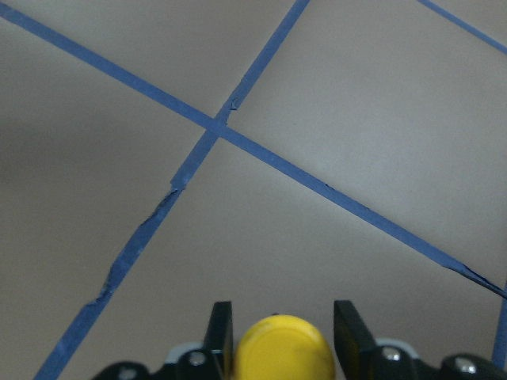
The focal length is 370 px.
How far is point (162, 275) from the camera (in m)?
0.213
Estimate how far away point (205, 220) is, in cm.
23.0
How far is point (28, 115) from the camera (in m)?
0.228
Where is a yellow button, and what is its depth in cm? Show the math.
Location: (282, 347)
Edges: (238, 347), (329, 347)
Apparent size = 329 - 238 = 91 px
Real size: about 3.5 cm
Distance from the camera = focal length * real size / apparent size = 370 * 3.5 / 91 = 14.2 cm
